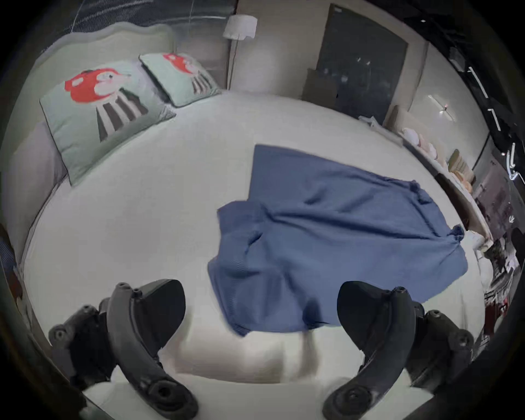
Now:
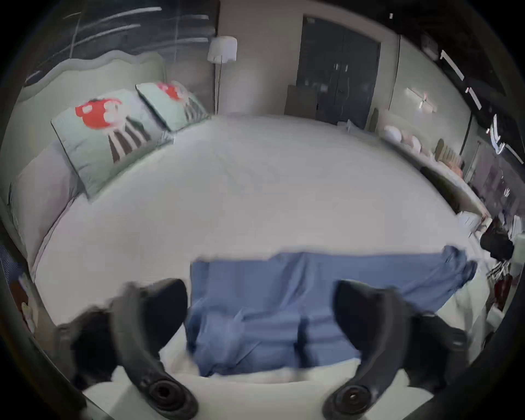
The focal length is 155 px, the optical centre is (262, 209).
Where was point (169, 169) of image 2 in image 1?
[163, 150]
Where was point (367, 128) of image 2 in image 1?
[384, 125]
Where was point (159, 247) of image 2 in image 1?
[136, 266]
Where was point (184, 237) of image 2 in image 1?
[168, 255]
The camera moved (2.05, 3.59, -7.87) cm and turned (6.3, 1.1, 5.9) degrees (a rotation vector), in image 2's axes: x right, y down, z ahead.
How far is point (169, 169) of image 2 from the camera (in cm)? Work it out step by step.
Same point in image 1: (163, 150)
Lens distortion: too large to triangulate
Estimated depth ≈ 36.5 cm
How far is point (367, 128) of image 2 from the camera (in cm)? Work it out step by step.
Same point in image 1: (384, 125)
Lens distortion: too large to triangulate
Estimated depth ≈ 231.5 cm
